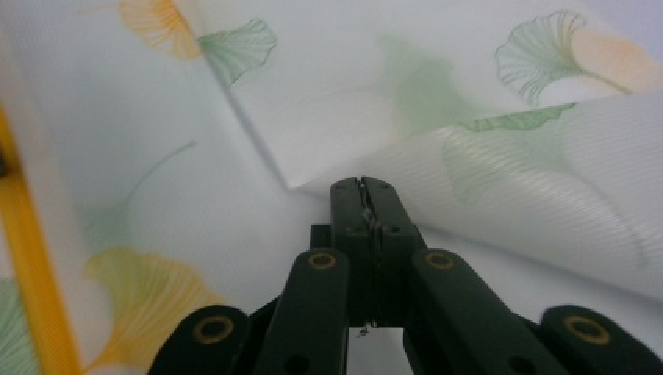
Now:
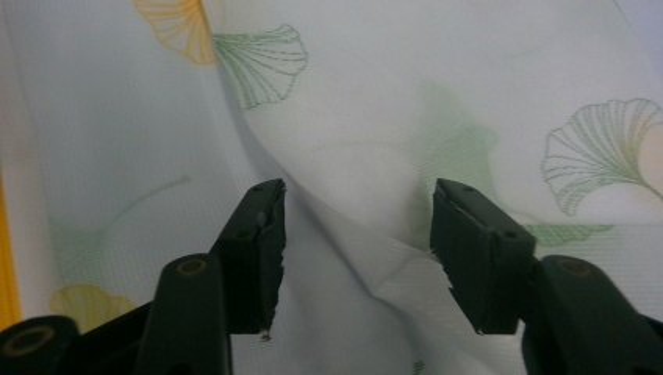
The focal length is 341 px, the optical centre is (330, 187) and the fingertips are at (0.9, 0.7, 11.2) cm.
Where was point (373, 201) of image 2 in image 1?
[360, 133]
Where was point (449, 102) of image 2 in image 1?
[404, 47]
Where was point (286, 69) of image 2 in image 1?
[260, 49]
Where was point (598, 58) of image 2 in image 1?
out of view
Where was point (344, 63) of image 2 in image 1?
[308, 36]
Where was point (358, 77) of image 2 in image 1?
[323, 44]
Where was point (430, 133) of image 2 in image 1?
[395, 73]
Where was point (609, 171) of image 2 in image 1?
[554, 69]
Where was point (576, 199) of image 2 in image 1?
[536, 93]
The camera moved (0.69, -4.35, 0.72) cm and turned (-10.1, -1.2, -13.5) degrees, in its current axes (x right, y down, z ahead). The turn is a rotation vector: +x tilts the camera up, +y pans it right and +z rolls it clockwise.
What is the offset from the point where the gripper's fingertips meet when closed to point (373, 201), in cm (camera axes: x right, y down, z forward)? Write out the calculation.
Match in image 1: (360, 133)
Lens distortion: small
With the camera's turn undone = (360, 133) rotated by (10.1, 1.2, 13.5) degrees = (388, 79)
Disparity in y = 79 - 201 = -122 px
Pixels from centre = 79 - 187 = -108 px
Depth = (focal length * move down - pixels from centre * move ahead) / disparity = (341 * (-4.35) - (-108) * 0.72) / (-122) = (-1483.35 - (-77.76)) / (-122) = -1405.59 / (-122) = 11.5 cm
Right of the camera = (x - centre x) * depth / focal length = (373 - 330) * 11.5 / 341 = 1.5 cm
Down from the camera = (y - centre y) * depth / focal length = (201 - 187) * 11.5 / 341 = 0.5 cm
From the fingertips = (right, down, depth) - fingertips = (1.5, 0.5, 11.5) - (0.9, 0.7, 11.2) = (0.6, -0.2, 0.3) cm
Between the fingers? yes
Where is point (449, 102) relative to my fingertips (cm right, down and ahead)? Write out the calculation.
Match in image 1: (404, 47)
Lens distortion: small
With the camera's turn undone = (404, 47) rotated by (10.1, 1.2, 13.5) degrees = (460, -5)
Disparity in y = -5 - 102 = -107 px
Pixels from centre = -5 - 187 = -192 px
Depth = (focal length * move down - pixels from centre * move ahead) / disparity = (341 * (-4.35) - (-192) * 0.72) / (-107) = (-1483.35 - (-138.24)) / (-107) = -1345.11 / (-107) = 12.6 cm
Right of the camera = (x - centre x) * depth / focal length = (449 - 330) * 12.6 / 341 = 4.4 cm
Down from the camera = (y - centre y) * depth / focal length = (102 - 187) * 12.6 / 341 = -3.1 cm
From the fingertips = (right, down, depth) - fingertips = (4.4, -3.1, 12.6) - (0.9, 0.7, 11.2) = (3.5, -3.8, 1.4) cm
Between the fingers? no
